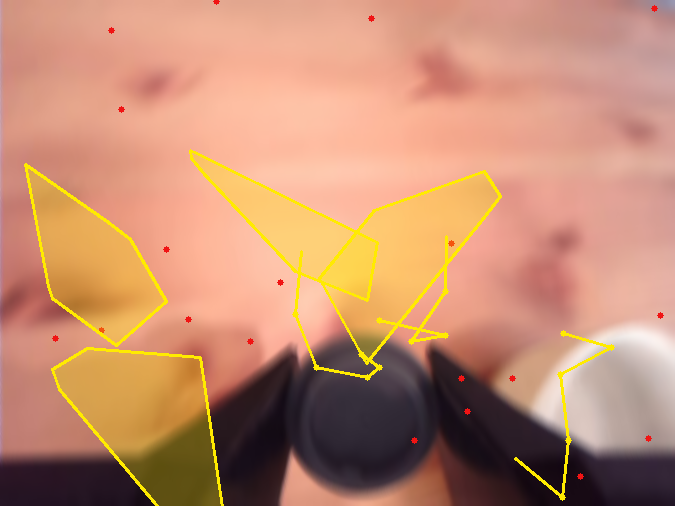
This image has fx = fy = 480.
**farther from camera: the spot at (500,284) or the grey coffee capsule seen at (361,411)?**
the spot at (500,284)

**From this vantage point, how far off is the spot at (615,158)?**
0.314 meters

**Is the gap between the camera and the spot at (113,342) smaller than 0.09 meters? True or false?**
false

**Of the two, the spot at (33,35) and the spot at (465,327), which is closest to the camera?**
the spot at (33,35)

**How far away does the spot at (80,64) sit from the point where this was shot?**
0.193 meters

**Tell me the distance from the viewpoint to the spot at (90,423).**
0.169 meters

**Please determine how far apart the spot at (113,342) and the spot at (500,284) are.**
0.186 meters

